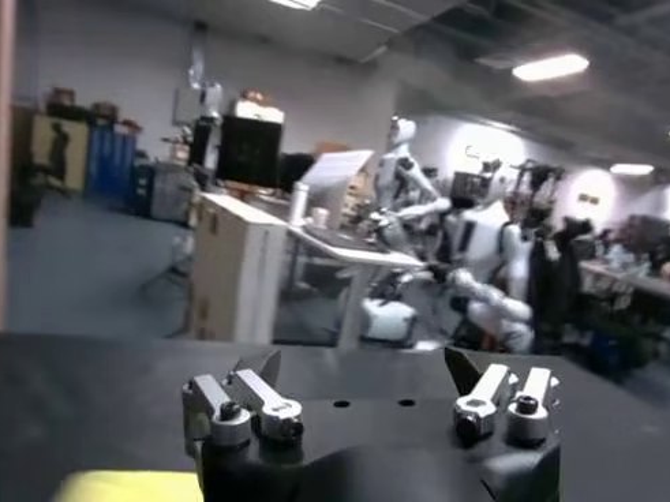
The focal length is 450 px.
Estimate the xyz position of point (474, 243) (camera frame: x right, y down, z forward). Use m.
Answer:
(0.674, -0.036, 2.152)

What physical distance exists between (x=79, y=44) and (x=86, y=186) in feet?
6.60

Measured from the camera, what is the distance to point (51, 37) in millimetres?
6423

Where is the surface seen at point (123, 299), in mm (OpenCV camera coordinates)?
(-1387, 318, 2968)

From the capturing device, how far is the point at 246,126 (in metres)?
2.20

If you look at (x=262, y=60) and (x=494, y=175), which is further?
(x=262, y=60)

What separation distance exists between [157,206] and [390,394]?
18.797 feet

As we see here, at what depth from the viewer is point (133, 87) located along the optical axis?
6713 mm

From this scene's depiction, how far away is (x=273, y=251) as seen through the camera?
1267 millimetres

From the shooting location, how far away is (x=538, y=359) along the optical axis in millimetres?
821

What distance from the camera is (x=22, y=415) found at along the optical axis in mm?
396

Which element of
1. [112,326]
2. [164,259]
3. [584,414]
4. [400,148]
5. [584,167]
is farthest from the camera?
[584,167]

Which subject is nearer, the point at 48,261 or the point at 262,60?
the point at 48,261

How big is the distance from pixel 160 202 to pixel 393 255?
4769mm

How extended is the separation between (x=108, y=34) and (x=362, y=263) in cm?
675.4

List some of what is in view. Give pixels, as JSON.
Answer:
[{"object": "shirt", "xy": [128, 487]}]

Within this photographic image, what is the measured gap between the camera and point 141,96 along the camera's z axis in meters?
6.75

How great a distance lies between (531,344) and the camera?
240.3 centimetres
